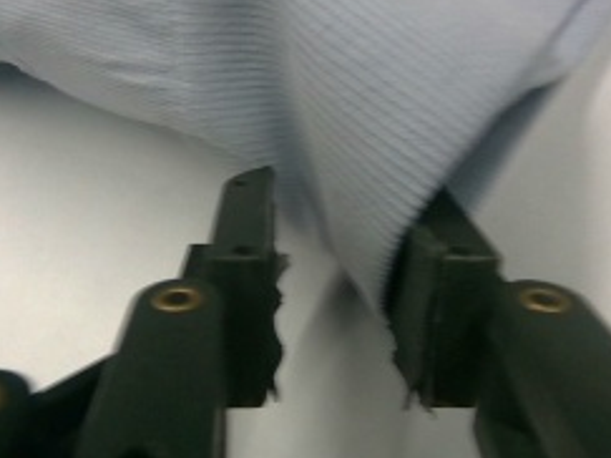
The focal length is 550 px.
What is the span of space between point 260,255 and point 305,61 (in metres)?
0.04

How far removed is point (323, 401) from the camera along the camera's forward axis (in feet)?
0.37

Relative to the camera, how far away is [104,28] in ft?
0.40

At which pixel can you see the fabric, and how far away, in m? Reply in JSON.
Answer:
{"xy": [360, 86], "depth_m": 0.095}

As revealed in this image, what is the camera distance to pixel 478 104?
9.4 cm

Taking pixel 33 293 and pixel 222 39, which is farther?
pixel 33 293

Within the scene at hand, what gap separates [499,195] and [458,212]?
0.04 meters

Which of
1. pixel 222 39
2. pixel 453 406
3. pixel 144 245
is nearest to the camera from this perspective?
pixel 453 406

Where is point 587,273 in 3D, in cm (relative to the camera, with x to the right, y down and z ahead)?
(5.7, 0.9, 11.2)

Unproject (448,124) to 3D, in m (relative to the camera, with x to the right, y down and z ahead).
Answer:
(0.024, -0.018, 0.093)

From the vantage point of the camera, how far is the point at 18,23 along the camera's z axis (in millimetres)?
134

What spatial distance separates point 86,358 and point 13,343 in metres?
0.02

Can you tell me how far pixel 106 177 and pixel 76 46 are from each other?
3.8 centimetres

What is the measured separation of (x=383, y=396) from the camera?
11.0 cm

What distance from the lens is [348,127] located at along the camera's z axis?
96mm

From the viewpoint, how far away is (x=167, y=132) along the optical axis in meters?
0.15

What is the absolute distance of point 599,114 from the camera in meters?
0.13

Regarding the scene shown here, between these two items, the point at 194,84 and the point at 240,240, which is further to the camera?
the point at 194,84
